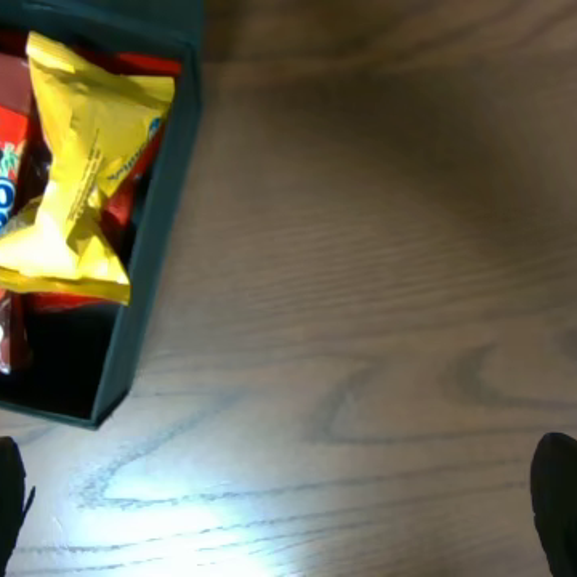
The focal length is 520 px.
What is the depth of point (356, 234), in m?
0.323
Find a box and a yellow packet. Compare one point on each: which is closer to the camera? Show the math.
Box: pixel (84, 338), depth ≈ 30.4 cm
Yellow packet: pixel (52, 255), depth ≈ 22.1 cm
Compare the depths: 22.1 < 30.4
Closer to the camera: yellow packet
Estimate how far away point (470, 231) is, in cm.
32.9
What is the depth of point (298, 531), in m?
0.318
